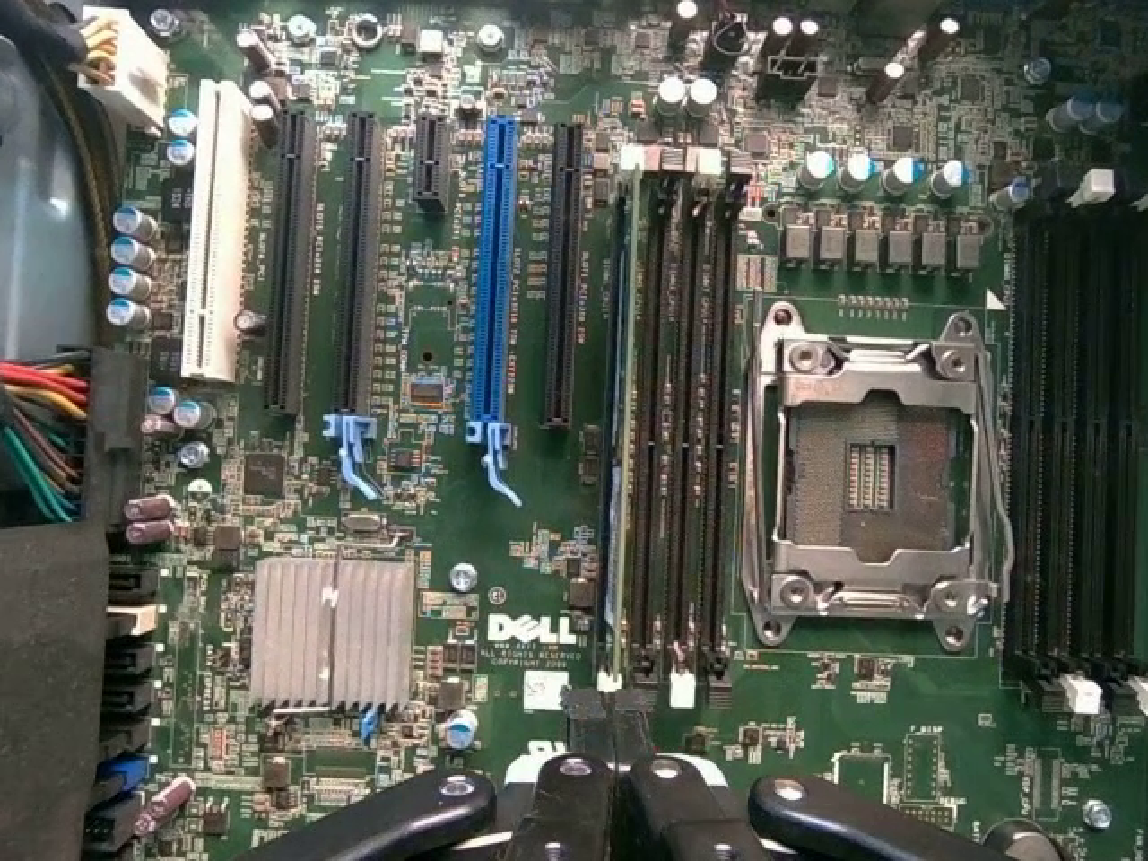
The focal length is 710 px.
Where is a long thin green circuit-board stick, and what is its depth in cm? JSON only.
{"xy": [619, 451], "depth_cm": 19.4}
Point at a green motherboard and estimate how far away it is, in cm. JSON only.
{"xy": [451, 540], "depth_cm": 21.3}
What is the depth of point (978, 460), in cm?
21.4
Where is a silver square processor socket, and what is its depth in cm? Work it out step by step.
Position in the image: (874, 470)
Endpoints: (874, 617), (883, 341)
Apparent span = sqrt((883 - 874)^2 + (617 - 341)^2) = 276 px
Real span ≈ 8.3 cm
Distance = focal length * real span / apparent span = 710 * 8.3 / 276 = 21.4 cm
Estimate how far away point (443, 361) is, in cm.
21.4
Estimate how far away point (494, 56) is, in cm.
21.7
